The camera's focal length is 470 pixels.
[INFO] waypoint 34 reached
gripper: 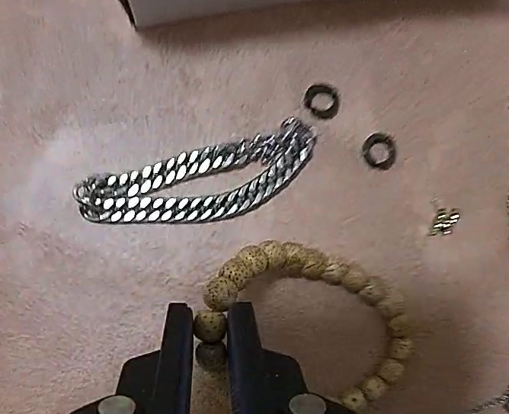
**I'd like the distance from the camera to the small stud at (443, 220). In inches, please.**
6.8 inches

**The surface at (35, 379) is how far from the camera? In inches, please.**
6.0 inches

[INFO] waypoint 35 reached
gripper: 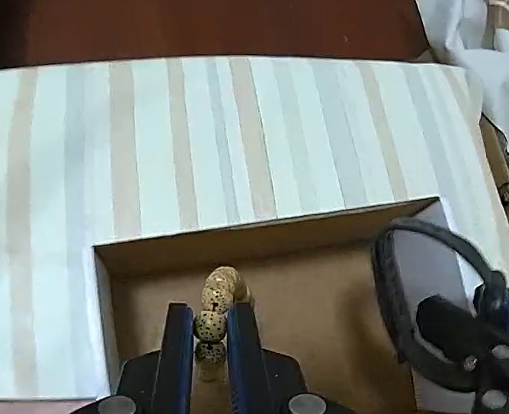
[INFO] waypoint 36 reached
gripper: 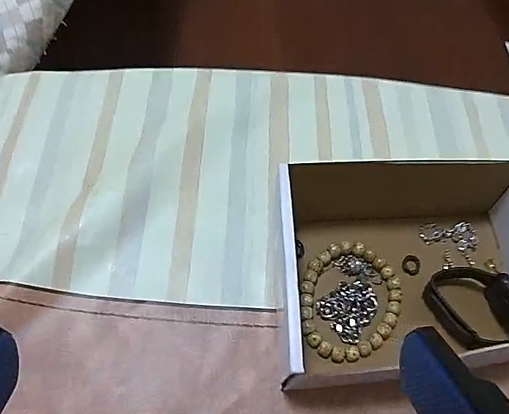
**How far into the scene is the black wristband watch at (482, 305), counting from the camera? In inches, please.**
11.9 inches

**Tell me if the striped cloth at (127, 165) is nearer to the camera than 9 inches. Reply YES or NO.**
NO

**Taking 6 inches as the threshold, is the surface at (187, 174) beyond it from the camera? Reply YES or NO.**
YES

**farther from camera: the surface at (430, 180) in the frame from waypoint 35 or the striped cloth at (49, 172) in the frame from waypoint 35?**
The surface at (430, 180) in the frame from waypoint 35

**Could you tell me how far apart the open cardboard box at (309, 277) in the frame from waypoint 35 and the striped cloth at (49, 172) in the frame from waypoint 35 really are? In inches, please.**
6.7 inches

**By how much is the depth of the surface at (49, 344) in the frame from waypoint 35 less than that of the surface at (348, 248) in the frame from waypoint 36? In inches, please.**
3.2 inches

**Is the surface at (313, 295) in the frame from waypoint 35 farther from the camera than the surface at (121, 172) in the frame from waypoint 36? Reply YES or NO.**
NO

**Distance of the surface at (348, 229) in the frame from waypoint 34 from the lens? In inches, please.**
6.7 inches

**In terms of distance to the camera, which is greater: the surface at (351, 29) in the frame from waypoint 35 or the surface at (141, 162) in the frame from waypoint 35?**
The surface at (351, 29) in the frame from waypoint 35

